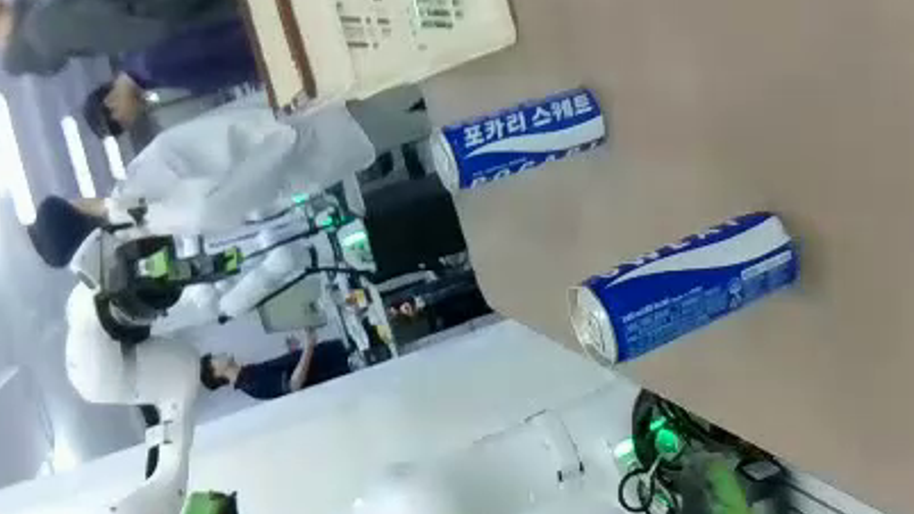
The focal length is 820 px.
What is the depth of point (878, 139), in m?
0.370
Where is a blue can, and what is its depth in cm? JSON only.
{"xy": [678, 287], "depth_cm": 44.6}
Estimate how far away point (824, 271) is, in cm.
44.4
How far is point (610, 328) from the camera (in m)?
0.437
